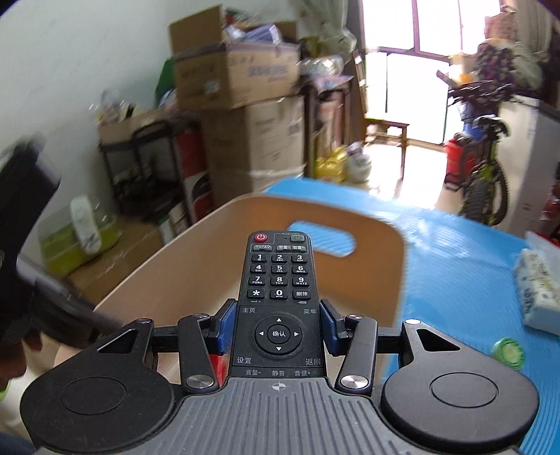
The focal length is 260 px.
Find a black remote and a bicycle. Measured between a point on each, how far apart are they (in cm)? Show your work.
Black remote: pixel (277, 335), depth ≈ 10.0 cm
Bicycle: pixel (481, 183), depth ≈ 54.0 cm
Gap in the image plane ≈ 58.7 cm
Depth gap = 54.0 - 10.0 = 44.0 cm
Straight-line distance = sqrt(gap in the image plane^2 + depth gap^2) = sqrt(58.7^2 + 44.0^2) = 73.4 cm
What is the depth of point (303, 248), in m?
0.140
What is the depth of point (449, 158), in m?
1.675
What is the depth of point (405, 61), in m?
2.092
